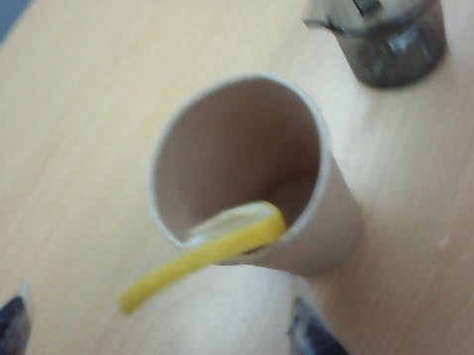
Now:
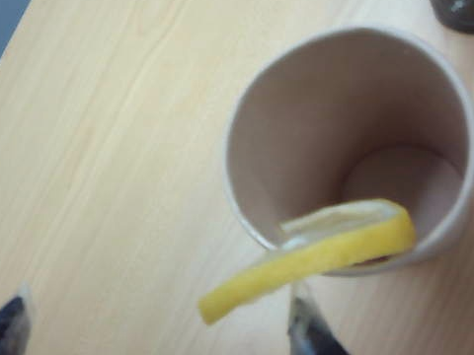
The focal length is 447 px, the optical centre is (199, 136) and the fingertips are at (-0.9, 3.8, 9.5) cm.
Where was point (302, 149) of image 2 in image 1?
[223, 173]
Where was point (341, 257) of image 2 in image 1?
[226, 250]
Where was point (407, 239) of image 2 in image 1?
[276, 232]
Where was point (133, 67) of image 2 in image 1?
[103, 90]
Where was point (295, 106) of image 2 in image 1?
[215, 137]
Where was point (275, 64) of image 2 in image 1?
[197, 100]
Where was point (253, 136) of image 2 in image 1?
[177, 158]
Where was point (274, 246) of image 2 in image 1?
[182, 244]
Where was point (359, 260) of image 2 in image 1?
[240, 251]
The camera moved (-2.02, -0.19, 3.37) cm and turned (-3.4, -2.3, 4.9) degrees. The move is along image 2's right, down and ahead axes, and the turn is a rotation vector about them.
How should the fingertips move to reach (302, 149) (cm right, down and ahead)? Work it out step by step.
Same point in image 1: (223, 173)
Lens distortion: small
With the camera's turn undone = (223, 173) rotated by (3.4, 2.3, -4.9) degrees = (243, 144)
Parallax in x = 243 - 302 = -59 px
Pixels from centre = 243 - 199 = 44 px
Depth = (focal length * move right - pixels from centre * move ahead) / parallax = (447 * (-2.02) - 44 * 3.37) / (-59) = (-902.94 - 148.28) / (-59) = -1051.22 / (-59) = 17.8 cm
Right of the camera = (x - centre x) * depth / focal length = (302 - 199) * 17.8 / 447 = 4.1 cm
Down from the camera = (y - centre y) * depth / focal length = (149 - 136) * 17.8 / 447 = 0.5 cm
Offset = (right, down, depth) - fingertips = (4.1, 0.5, 17.8) - (-0.9, 3.8, 9.5) = (5.0, -3.3, 8.3) cm
Between the fingers? no
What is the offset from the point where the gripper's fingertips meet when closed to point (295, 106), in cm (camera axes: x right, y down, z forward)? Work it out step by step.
Same point in image 1: (215, 137)
Lens distortion: small
With the camera's turn undone = (215, 137) rotated by (3.4, 2.3, -4.9) degrees = (232, 108)
Parallax in x = 232 - 295 = -63 px
Pixels from centre = 232 - 199 = 33 px
Depth = (focal length * move right - pixels from centre * move ahead) / parallax = (447 * (-2.02) - 33 * 3.37) / (-63) = (-902.94 - 111.21) / (-63) = -1014.15 / (-63) = 16.1 cm
Right of the camera = (x - centre x) * depth / focal length = (295 - 199) * 16.1 / 447 = 3.5 cm
Down from the camera = (y - centre y) * depth / focal length = (106 - 136) * 16.1 / 447 = -1.1 cm
Offset = (right, down, depth) - fingertips = (3.5, -1.1, 16.1) - (-0.9, 3.8, 9.5) = (4.4, -4.9, 6.6) cm
Between the fingers? no
